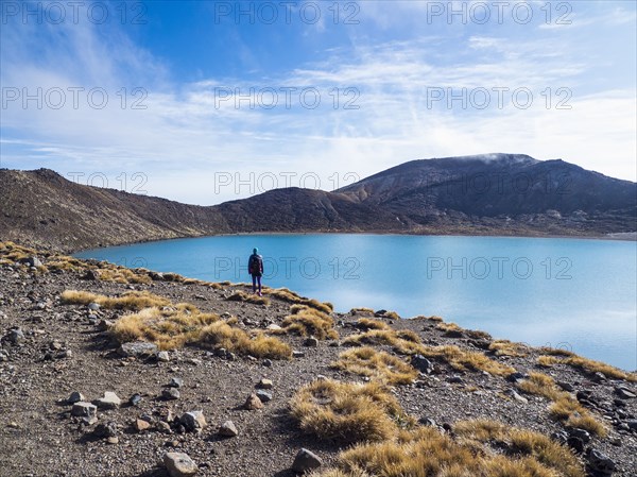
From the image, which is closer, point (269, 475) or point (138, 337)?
point (269, 475)

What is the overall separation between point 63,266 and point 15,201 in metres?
77.6

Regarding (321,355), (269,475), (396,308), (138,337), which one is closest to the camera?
(269,475)

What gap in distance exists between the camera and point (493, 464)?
4695mm

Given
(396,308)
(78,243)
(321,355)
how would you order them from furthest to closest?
(78,243) > (396,308) > (321,355)

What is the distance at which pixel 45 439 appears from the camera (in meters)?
4.83

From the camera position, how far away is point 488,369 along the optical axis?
10898 millimetres

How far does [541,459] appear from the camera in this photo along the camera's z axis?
5.39 m

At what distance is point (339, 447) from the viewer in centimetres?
532

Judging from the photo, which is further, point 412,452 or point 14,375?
point 14,375

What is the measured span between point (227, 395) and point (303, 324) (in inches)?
244

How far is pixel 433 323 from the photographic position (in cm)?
1955

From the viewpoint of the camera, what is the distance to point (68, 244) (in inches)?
3017

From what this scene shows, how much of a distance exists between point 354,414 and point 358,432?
26cm

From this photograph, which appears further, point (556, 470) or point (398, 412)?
point (398, 412)

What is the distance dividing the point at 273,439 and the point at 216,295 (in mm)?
13154

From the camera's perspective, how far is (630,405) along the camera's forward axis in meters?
9.62

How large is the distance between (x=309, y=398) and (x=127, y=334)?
460 centimetres

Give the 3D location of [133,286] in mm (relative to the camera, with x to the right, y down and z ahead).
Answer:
(-7873, 2030, 17141)

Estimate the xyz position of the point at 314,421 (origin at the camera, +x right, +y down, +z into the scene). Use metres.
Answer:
(-0.05, 2.55, 5.62)

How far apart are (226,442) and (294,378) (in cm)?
294

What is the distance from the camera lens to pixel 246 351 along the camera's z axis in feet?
30.8

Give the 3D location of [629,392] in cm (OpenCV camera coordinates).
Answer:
(814, 403, 1057)
